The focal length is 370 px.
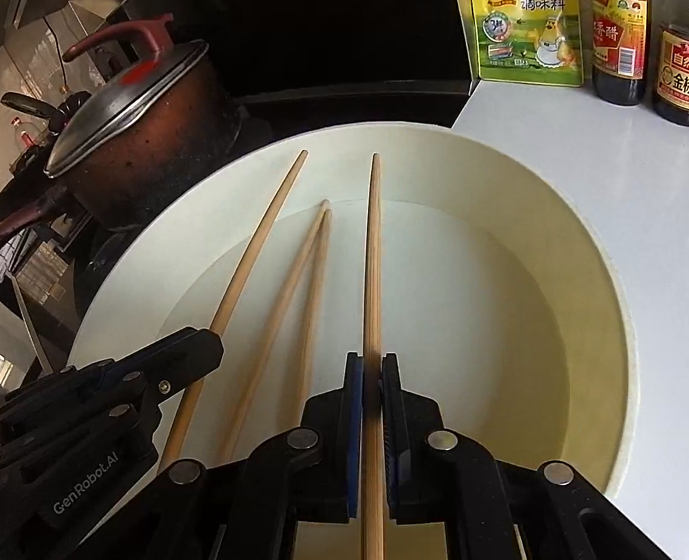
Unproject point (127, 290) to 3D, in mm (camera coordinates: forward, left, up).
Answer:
(229, 153, -7)

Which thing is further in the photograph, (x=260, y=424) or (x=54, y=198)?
(x=54, y=198)

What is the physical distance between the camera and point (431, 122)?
34.8 centimetres

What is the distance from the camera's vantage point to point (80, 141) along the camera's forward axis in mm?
221

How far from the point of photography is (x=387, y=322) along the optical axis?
19.6 centimetres

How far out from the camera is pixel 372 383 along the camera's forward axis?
0.378 feet

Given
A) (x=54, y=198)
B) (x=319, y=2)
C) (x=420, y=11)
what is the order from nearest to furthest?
(x=54, y=198)
(x=420, y=11)
(x=319, y=2)

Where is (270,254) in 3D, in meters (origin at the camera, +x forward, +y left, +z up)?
(0.255, 0.052, 0.017)

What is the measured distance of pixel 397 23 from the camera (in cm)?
34.1

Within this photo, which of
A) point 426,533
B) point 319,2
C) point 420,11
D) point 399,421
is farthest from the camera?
point 319,2

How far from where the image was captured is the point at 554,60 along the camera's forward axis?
30.7cm

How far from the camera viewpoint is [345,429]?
0.08m

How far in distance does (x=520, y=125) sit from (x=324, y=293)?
0.25 meters

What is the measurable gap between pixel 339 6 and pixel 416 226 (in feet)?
1.05

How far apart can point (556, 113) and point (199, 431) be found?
0.40 m

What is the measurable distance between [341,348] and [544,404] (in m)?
0.11

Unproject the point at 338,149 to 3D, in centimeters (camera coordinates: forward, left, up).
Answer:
(23.4, 0.4, 8.5)

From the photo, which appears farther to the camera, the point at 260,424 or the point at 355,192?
the point at 355,192

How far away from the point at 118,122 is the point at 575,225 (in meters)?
0.29

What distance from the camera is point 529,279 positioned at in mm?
180

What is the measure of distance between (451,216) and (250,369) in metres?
0.15

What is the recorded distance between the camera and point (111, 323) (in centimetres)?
21.7

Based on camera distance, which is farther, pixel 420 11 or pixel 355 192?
pixel 420 11
